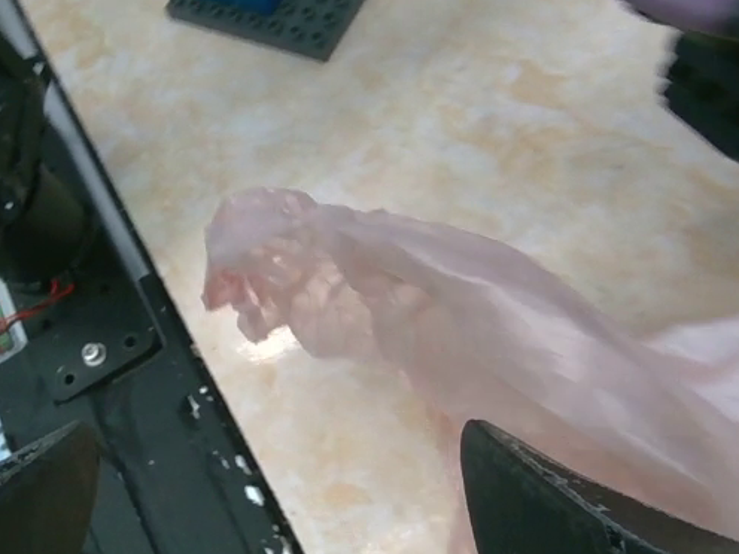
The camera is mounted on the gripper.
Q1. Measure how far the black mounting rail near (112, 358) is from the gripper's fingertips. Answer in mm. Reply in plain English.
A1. The separation between the fingertips and the black mounting rail near (112, 358) measures 233 mm.

